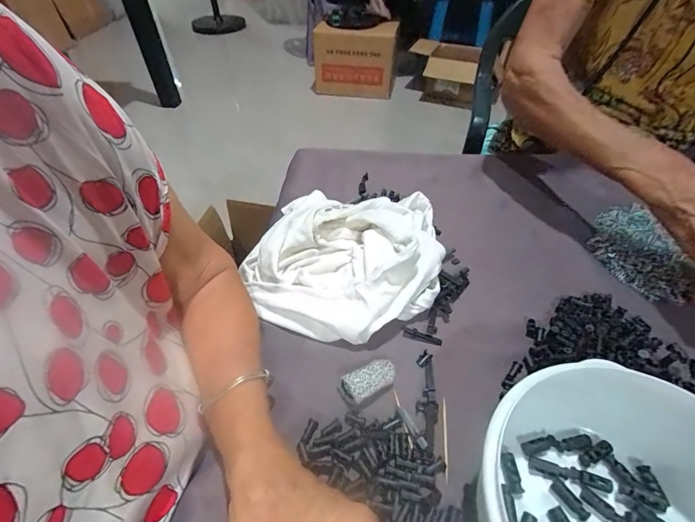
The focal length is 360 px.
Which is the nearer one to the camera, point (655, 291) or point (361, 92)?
point (655, 291)

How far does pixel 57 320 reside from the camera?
0.167m

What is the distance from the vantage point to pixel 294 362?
317 millimetres

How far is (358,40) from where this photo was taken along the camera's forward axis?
1662 mm

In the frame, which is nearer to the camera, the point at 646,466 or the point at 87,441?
the point at 87,441

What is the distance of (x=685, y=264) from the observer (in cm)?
35.7

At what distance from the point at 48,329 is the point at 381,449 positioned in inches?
8.65

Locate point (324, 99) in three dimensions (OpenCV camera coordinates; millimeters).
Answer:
(-157, -1098, 2442)

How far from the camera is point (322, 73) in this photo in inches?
72.79

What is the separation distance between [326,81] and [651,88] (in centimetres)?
163.7

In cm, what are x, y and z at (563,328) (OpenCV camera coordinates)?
(19.4, 6.0, 32.1)

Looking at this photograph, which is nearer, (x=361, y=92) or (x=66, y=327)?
(x=66, y=327)

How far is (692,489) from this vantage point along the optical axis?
239 mm

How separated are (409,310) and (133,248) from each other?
0.766ft

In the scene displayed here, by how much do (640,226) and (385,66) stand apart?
1618 millimetres

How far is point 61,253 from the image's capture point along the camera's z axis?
17.8cm

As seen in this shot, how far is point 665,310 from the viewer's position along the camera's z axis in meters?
0.341

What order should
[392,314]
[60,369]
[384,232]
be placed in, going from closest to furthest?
1. [60,369]
2. [392,314]
3. [384,232]

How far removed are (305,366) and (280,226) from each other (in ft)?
0.507

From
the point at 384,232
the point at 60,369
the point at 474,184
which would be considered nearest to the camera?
the point at 60,369

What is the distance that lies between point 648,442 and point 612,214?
0.279 m

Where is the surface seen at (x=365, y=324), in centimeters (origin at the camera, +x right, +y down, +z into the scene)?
(1.6, 5.6, 31.2)

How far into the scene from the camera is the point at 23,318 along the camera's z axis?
0.151 m
